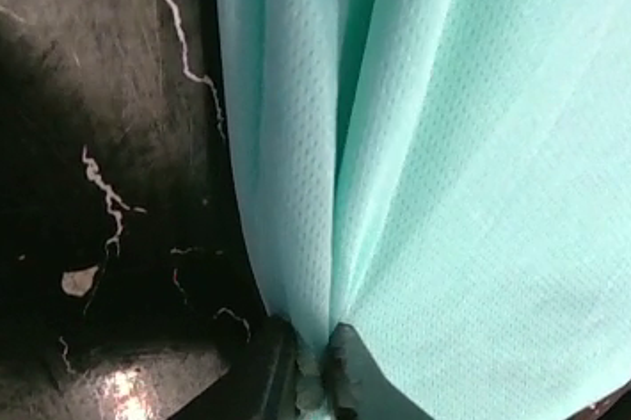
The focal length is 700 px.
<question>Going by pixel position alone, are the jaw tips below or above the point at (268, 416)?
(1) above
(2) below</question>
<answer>1</answer>
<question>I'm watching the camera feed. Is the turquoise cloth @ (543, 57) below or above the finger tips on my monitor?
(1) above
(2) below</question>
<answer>1</answer>
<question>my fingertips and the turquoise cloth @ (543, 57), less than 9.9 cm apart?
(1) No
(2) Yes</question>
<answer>2</answer>
